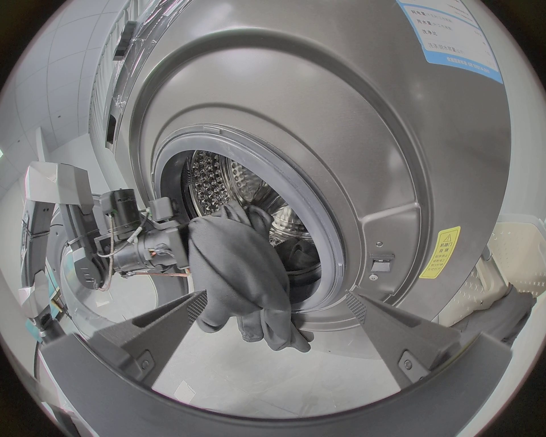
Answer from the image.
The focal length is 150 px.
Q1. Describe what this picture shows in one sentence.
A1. A robot arm holds a bundle of dark grey cloth in front of the open door of a front-loading washing machine, seen between two dark gripper fingers.

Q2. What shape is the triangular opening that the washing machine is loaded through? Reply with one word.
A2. Round

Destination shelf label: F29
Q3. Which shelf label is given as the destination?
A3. The destination shelf label is F29.

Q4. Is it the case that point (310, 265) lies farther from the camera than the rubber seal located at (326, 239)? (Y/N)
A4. Y.

